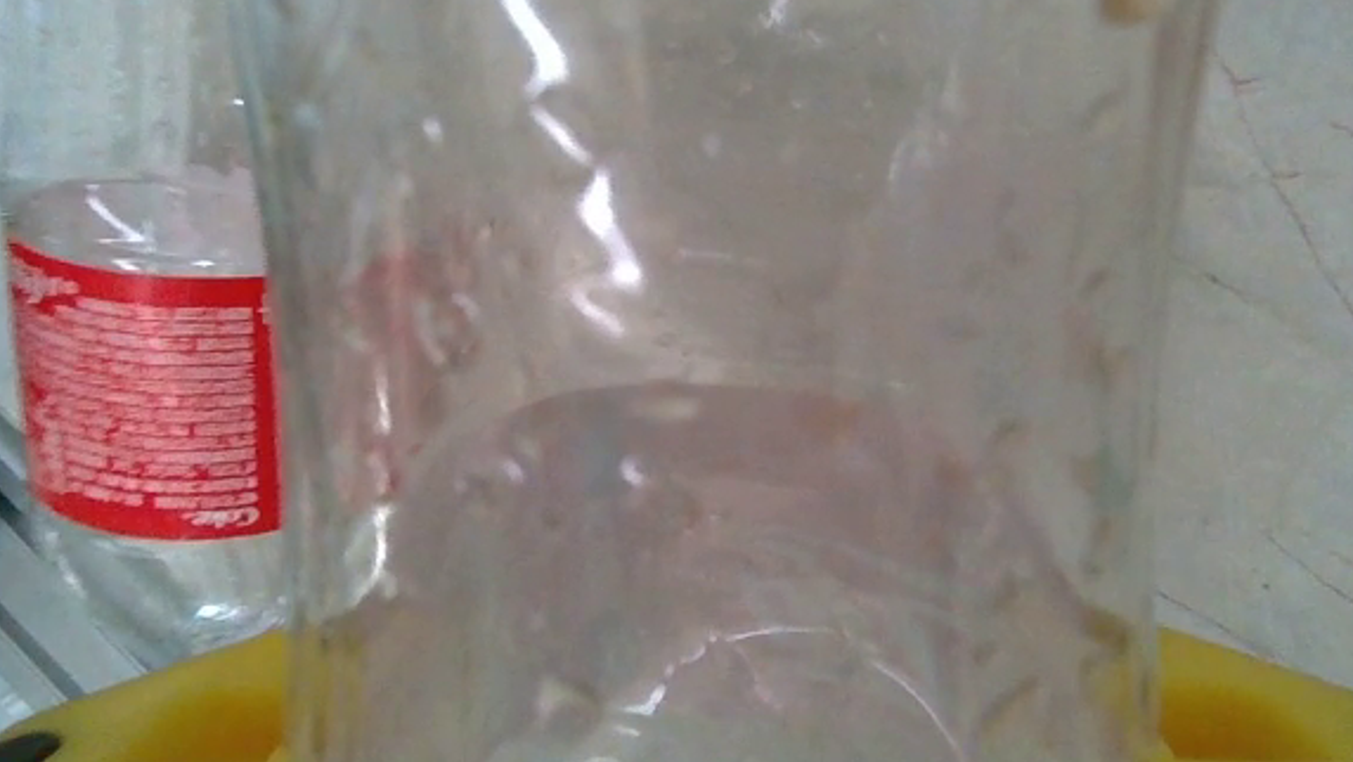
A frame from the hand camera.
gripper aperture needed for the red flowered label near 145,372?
Approximately 0.039 meters.
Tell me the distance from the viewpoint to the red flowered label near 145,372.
0.136 meters.
